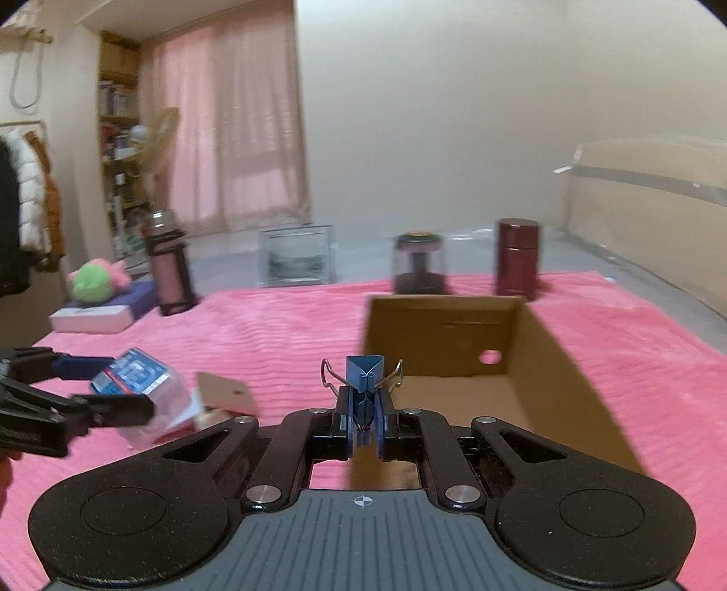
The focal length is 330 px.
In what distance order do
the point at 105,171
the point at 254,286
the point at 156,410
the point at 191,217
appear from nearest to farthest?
1. the point at 156,410
2. the point at 254,286
3. the point at 105,171
4. the point at 191,217

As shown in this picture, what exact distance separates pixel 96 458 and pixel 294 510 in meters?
0.50

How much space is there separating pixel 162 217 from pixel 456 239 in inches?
41.96

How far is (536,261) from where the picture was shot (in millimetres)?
696

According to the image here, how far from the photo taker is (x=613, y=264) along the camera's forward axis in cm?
93.1

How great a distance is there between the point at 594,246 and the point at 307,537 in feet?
4.88

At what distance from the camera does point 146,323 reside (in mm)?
778

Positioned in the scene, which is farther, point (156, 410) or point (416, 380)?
point (416, 380)

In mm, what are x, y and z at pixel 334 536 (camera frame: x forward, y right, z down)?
(46, -4, 35)

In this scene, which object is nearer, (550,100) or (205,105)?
(550,100)

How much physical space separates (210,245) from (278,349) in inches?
62.37

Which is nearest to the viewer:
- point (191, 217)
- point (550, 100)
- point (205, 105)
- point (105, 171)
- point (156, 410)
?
point (156, 410)

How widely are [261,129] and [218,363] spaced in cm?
191.8

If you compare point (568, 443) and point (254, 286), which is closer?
point (568, 443)

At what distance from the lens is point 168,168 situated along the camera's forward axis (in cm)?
200.5

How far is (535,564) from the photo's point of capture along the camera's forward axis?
35mm

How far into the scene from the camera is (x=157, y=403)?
16.7 centimetres

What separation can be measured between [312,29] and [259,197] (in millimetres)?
1218

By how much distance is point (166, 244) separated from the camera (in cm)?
76.6

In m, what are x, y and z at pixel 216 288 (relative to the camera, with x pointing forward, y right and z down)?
(0.997, -0.453, -0.078)

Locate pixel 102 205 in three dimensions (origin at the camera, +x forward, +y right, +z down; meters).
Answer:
(1.621, -1.639, -0.689)

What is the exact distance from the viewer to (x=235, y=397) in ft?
1.48

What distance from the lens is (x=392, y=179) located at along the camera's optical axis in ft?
4.50
